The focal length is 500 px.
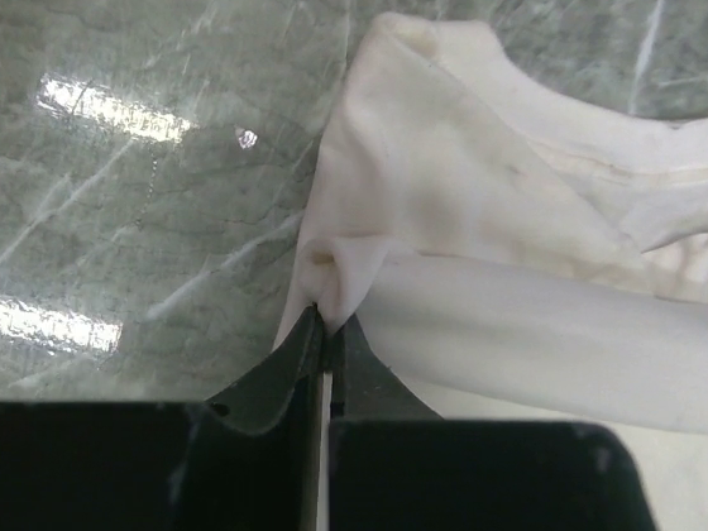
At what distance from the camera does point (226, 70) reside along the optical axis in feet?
0.507

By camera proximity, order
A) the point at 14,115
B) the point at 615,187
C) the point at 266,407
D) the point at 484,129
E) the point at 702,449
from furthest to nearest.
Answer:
the point at 702,449 → the point at 615,187 → the point at 484,129 → the point at 14,115 → the point at 266,407

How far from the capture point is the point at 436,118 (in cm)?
17.0

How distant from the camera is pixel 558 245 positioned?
18.9 centimetres

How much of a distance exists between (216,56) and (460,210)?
9.6 centimetres

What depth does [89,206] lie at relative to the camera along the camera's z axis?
151 mm

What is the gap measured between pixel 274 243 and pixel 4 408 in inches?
5.36

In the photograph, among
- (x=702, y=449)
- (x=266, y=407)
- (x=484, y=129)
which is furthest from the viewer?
(x=702, y=449)

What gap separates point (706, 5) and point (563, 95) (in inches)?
3.08

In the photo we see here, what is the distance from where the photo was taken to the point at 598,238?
0.635 feet

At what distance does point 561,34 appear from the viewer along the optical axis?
0.185m

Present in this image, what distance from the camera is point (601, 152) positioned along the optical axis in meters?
0.194

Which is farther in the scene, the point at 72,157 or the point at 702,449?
the point at 702,449

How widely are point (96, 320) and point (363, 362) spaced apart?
0.101 metres

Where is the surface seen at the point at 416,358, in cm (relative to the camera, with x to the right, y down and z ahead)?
(2.0, 3.0, 16.0)

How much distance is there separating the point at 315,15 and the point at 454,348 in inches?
4.59

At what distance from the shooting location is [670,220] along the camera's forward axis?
0.686ft

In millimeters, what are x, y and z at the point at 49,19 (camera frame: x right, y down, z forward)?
(-87, -70, 139)

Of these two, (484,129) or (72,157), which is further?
(484,129)

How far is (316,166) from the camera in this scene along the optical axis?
0.168 metres

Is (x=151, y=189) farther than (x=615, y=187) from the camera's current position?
No

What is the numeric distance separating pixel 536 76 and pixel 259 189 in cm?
11.2

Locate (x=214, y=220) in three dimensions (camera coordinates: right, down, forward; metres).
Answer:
(-0.046, -0.015, 0.162)
